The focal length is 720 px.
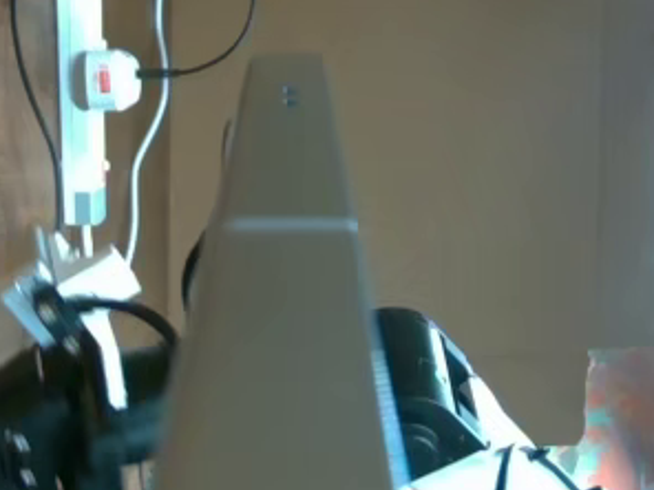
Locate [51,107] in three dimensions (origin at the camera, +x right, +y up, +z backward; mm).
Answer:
(-218, 110, -553)

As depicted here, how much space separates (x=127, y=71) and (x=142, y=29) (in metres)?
0.32

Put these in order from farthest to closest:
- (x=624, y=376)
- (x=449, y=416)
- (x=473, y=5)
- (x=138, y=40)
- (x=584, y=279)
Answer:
(x=624, y=376)
(x=584, y=279)
(x=473, y=5)
(x=138, y=40)
(x=449, y=416)

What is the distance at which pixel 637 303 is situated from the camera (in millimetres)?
1101

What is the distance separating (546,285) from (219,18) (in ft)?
2.02

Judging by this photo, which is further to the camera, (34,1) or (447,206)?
(447,206)

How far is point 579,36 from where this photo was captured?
102.4 cm

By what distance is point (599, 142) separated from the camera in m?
1.05

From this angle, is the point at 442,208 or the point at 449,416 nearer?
the point at 449,416

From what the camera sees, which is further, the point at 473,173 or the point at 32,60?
the point at 473,173

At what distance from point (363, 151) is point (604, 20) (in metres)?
0.39

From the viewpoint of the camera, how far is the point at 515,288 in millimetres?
1080

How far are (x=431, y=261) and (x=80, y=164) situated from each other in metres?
0.61

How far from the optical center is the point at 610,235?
42.39 inches

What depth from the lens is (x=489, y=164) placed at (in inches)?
41.05

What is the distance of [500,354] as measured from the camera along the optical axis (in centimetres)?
109.7

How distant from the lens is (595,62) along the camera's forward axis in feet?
3.38

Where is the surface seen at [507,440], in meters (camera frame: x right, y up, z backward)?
(0.097, -0.105, -0.396)

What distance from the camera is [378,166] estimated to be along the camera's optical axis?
3.390ft

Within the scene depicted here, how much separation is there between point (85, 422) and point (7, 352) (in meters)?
0.22

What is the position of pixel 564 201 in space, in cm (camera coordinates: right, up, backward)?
(34.5, 6.4, -106.1)

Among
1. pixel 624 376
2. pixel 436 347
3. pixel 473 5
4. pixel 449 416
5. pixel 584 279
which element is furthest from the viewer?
pixel 624 376

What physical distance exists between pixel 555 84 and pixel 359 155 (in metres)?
0.30
